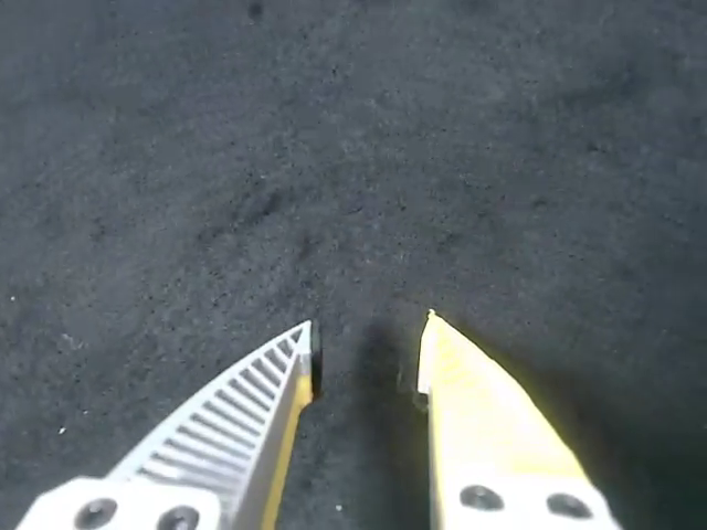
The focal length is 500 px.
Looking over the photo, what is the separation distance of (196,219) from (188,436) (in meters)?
0.08

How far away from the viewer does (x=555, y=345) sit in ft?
0.42

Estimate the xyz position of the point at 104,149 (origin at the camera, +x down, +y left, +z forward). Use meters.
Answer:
(-0.036, 0.077, 0.164)

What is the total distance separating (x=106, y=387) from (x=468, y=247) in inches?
4.58

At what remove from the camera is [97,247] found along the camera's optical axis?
161 mm

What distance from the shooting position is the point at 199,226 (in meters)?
0.15

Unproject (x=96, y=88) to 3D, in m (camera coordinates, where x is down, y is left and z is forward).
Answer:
(-0.057, 0.081, 0.168)

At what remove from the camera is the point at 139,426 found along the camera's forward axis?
0.15 meters

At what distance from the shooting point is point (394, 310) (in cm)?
13.9

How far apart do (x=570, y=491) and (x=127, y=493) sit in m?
0.07

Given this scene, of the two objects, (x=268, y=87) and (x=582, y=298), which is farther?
(x=268, y=87)

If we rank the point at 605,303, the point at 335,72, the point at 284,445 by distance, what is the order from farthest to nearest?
the point at 335,72
the point at 605,303
the point at 284,445

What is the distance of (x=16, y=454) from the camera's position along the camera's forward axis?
0.521ft

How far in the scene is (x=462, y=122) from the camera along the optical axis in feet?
0.46

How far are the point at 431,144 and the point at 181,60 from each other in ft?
0.28

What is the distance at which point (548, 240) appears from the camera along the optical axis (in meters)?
0.13

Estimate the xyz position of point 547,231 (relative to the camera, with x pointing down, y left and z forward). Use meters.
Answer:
(-0.007, -0.054, 0.133)

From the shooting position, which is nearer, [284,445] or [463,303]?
[284,445]

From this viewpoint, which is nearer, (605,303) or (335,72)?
(605,303)

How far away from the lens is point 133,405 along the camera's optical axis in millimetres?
152

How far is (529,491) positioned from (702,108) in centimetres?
11.3

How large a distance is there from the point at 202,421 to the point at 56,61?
14.5cm

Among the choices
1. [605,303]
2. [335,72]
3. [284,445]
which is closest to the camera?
[284,445]
